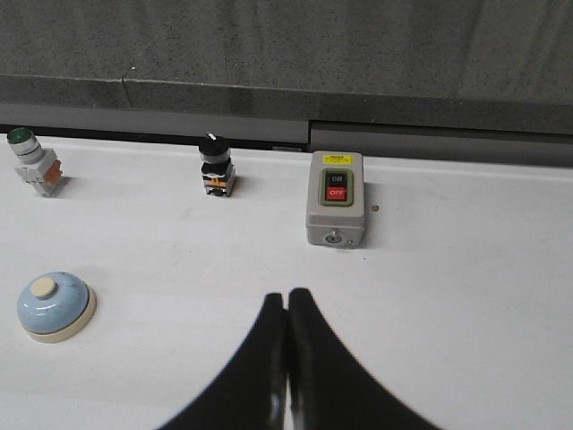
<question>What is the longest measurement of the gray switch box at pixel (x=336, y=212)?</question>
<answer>About 10.8 cm</answer>
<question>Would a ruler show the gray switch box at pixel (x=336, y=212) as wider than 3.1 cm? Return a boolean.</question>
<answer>True</answer>
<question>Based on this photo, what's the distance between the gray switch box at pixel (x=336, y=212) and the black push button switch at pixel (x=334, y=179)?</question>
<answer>About 4.4 cm</answer>
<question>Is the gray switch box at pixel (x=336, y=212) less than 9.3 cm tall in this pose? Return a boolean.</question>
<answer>True</answer>
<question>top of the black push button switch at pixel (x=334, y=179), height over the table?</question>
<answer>About 5.3 cm</answer>
